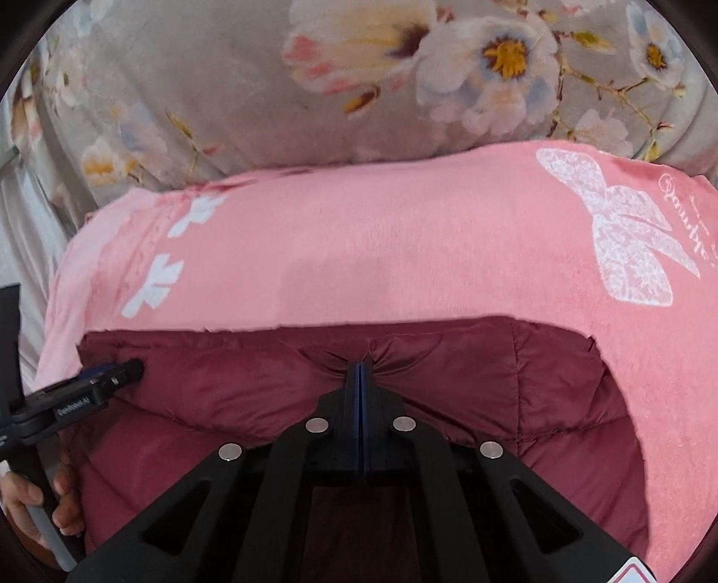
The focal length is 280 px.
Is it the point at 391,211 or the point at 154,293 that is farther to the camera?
the point at 154,293

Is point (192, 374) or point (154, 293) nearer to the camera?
point (192, 374)

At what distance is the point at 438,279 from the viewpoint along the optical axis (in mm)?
213

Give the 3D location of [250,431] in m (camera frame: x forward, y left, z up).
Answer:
(0.143, 0.065, -0.077)

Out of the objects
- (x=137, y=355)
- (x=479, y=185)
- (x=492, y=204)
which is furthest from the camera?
(x=479, y=185)

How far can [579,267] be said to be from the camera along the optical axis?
0.607 ft

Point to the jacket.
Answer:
(449, 381)

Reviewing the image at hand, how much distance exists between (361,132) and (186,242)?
298 millimetres

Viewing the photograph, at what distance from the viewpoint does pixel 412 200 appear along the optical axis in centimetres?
26.8

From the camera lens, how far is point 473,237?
8.70 inches

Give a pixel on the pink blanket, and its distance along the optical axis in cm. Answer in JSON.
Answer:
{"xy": [404, 251], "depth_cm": 23.7}

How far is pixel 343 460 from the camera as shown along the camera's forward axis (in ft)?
0.230

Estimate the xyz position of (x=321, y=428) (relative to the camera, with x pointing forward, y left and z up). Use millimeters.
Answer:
(78, 12, -38)

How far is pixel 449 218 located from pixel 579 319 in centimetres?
14.4

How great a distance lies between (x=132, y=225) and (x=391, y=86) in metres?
0.485

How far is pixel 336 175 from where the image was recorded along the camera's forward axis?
0.364m

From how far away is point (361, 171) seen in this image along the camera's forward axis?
35.7 cm

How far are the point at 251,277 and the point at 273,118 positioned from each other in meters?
0.230

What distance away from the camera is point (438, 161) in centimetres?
35.0
